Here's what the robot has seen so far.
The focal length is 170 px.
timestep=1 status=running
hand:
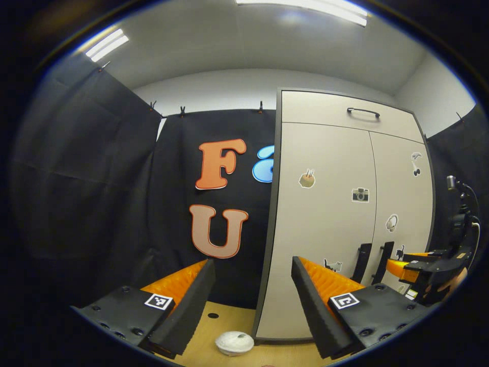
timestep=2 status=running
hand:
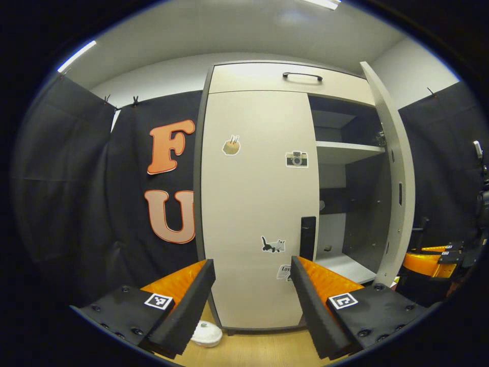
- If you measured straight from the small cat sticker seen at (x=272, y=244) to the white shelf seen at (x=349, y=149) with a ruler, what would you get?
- Around 13.2 inches, point to point.
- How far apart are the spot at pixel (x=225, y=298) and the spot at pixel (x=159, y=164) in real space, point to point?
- Just about 30.0 inches.
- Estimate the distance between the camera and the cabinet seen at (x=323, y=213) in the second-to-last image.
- Roughly 13.2 inches.
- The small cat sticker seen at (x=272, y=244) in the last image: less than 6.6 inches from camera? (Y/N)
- N.
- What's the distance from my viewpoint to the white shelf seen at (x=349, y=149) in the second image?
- 14.1 inches or so.
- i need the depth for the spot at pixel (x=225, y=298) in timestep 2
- Its depth is about 13.2 inches.
